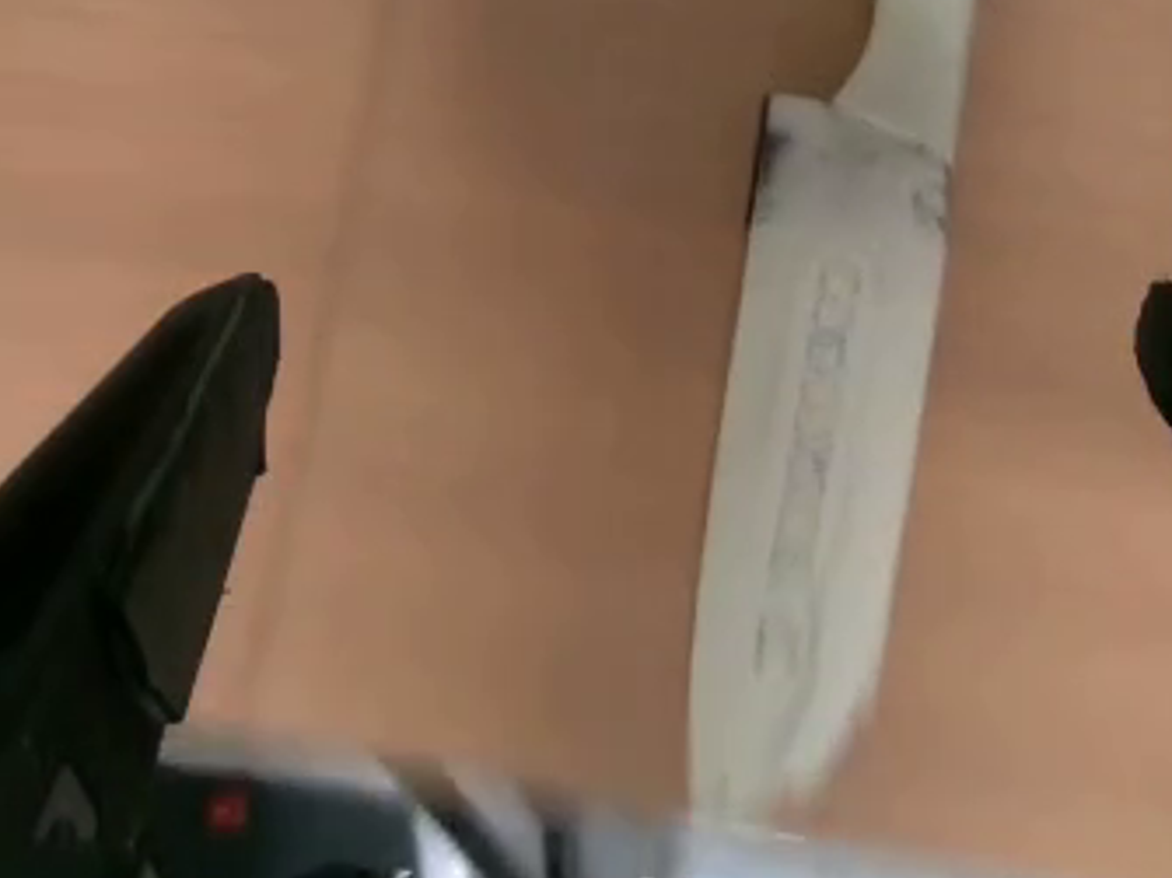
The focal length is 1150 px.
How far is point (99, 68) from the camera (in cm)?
31.2
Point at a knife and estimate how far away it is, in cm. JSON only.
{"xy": [851, 362], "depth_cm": 28.2}
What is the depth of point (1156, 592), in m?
0.284
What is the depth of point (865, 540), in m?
0.278
